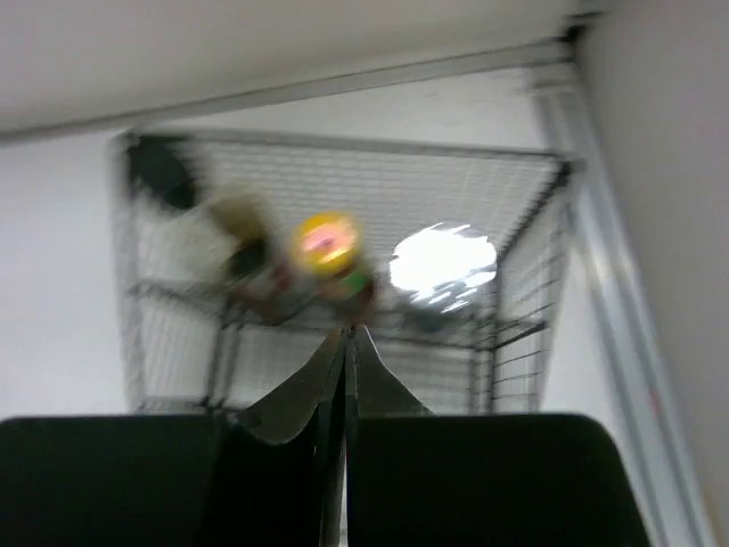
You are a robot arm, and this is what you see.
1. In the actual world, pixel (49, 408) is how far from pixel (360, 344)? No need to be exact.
Roughly 47 centimeters.
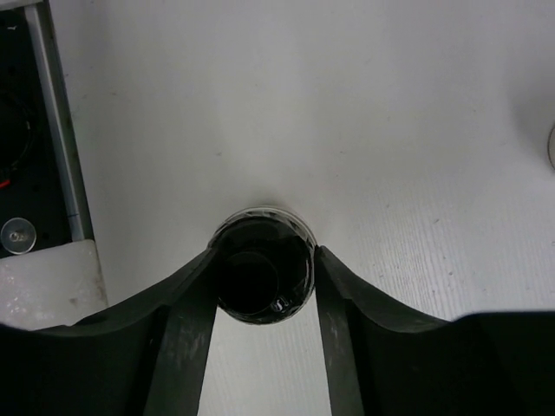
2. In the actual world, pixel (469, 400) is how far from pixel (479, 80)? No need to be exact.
Roughly 30 centimeters.
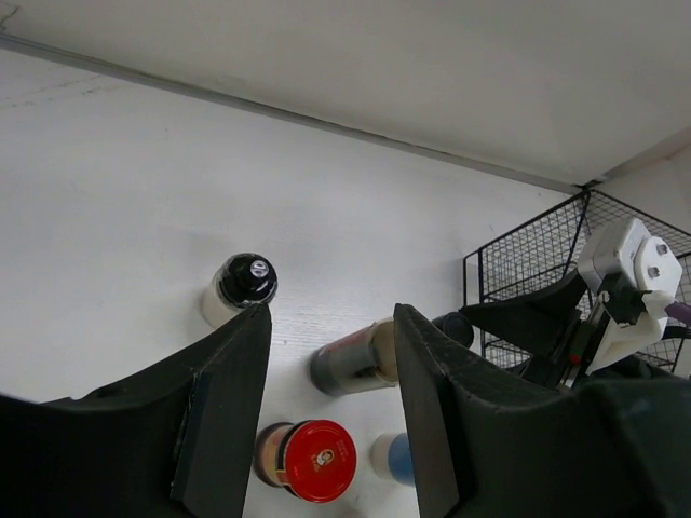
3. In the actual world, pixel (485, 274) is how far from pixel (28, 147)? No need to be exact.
Roughly 64 centimeters.
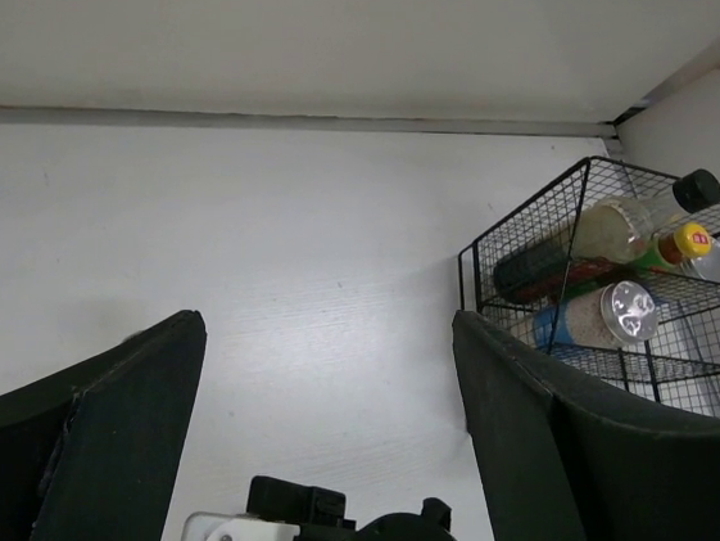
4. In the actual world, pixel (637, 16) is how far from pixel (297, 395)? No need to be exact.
Roughly 60 centimeters.
